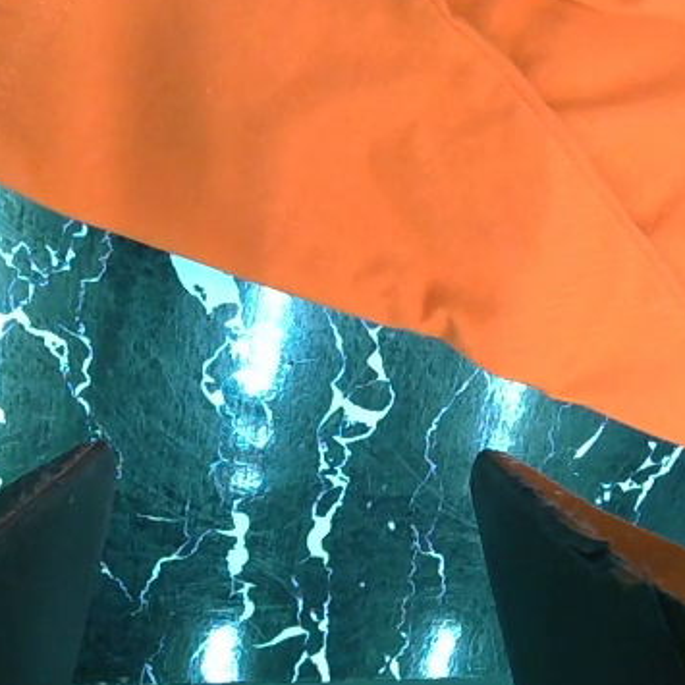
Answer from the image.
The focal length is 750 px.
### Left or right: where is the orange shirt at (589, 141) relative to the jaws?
Right.

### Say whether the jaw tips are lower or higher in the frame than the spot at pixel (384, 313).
Lower.

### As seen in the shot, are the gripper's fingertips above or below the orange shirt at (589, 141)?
Below.

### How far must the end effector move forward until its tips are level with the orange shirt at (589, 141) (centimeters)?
14.9 centimeters.

